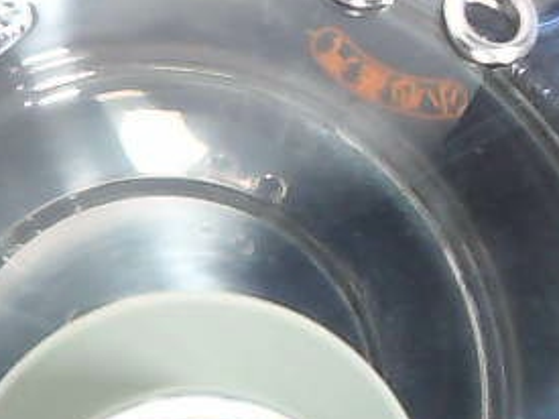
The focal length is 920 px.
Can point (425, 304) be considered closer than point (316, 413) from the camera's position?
No

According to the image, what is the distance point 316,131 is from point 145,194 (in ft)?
0.17

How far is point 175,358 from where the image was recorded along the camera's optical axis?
0.13 m

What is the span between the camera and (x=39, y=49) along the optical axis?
8.55 inches

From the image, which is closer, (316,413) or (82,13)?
(316,413)

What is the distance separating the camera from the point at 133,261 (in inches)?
10.58

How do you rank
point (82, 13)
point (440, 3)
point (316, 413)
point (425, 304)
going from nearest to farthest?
point (316, 413) < point (440, 3) < point (82, 13) < point (425, 304)

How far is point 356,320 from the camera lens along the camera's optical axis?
0.913 feet

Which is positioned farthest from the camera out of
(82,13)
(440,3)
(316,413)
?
(82,13)

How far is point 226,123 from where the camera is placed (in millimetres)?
266

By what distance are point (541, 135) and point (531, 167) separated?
1.2 cm

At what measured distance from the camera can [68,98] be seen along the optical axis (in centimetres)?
24.2

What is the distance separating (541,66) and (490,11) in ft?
0.05

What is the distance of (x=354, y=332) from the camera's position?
0.28 meters

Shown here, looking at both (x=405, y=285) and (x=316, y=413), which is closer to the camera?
(x=316, y=413)

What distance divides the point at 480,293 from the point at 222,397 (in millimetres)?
173

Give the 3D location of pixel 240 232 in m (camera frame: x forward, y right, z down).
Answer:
(0.277, -0.012, 0.007)

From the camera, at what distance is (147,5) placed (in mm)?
210

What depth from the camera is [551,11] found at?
18.4 cm

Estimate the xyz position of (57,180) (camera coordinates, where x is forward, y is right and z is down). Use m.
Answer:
(0.260, -0.063, -0.008)

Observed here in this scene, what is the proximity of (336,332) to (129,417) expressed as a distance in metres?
0.18

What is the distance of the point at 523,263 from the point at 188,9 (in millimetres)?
107

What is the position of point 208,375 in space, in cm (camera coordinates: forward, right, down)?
(12.5, -1.0, 2.3)
